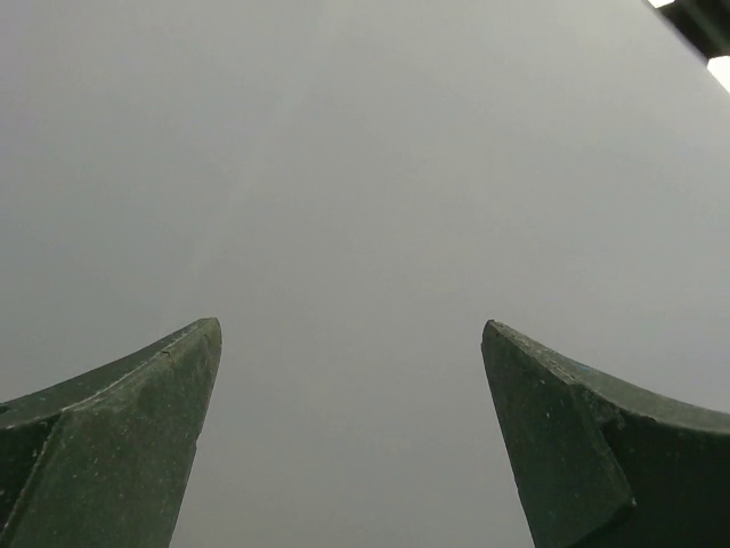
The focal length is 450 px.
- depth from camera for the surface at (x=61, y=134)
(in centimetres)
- 35.5 centimetres
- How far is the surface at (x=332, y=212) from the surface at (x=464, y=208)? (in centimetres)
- 13.3 centimetres
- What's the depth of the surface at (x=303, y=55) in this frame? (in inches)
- 14.8 inches
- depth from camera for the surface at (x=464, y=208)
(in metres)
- 0.444 metres
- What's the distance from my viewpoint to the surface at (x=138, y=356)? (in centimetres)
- 10.7 centimetres
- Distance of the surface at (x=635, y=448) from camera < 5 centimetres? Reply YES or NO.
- NO
